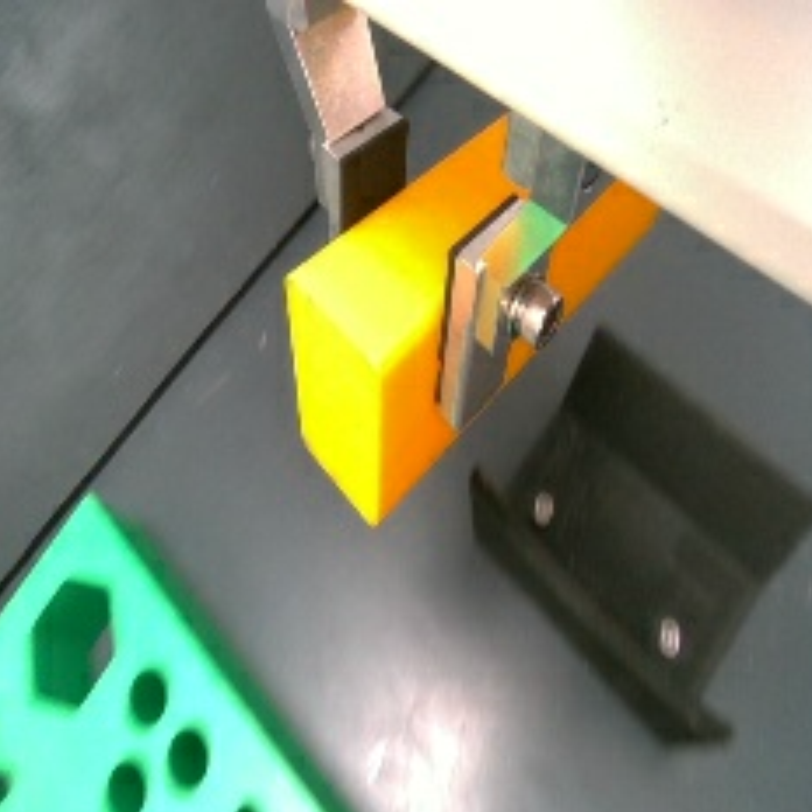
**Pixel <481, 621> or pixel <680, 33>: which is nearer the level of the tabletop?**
Pixel <481, 621>

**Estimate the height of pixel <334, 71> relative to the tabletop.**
8.5 inches

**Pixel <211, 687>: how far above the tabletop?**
2.0 inches

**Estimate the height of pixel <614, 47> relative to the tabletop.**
9.7 inches

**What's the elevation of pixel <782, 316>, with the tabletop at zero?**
0.0 inches

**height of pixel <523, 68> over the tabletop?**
9.6 inches

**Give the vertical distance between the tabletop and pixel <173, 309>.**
0.9 inches

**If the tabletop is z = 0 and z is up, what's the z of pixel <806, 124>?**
9.9 inches

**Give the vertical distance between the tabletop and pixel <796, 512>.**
1.3 inches

